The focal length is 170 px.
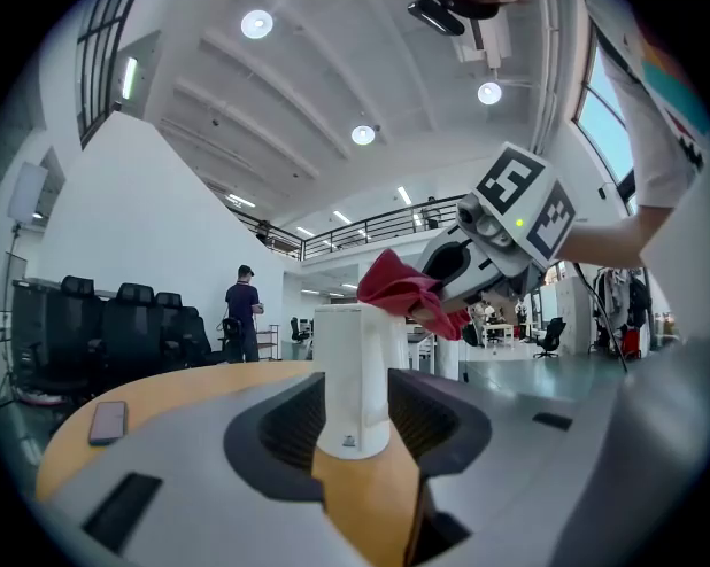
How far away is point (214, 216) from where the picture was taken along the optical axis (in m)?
2.29

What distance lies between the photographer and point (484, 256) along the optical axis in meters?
0.14

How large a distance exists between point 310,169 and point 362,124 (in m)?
2.20

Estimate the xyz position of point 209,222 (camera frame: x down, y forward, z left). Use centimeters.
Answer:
(-98.7, 222.7, 231.4)

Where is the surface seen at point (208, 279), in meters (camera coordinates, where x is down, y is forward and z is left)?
(-0.068, 2.212, 2.240)

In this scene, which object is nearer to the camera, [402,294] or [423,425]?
[423,425]

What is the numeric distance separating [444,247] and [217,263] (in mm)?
3176

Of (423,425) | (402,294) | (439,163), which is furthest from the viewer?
(439,163)

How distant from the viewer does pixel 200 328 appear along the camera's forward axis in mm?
1893

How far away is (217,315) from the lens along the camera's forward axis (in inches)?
89.51

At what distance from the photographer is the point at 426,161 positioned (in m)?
4.22

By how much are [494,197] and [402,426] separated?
0.18 metres

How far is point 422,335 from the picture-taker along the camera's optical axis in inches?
74.42

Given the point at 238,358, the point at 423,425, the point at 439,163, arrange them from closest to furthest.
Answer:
the point at 423,425
the point at 238,358
the point at 439,163

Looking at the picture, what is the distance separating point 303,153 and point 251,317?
5239mm

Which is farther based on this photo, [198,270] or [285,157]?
[285,157]

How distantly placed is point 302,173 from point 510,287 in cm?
680.1

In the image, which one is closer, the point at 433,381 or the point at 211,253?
the point at 433,381

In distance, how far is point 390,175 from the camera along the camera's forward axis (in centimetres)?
470.9

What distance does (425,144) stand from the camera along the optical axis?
4.12 meters

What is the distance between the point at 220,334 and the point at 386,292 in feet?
10.01

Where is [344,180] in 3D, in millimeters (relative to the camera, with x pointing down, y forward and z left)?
(-3429, 5307, 369)

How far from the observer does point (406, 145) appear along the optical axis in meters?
4.34
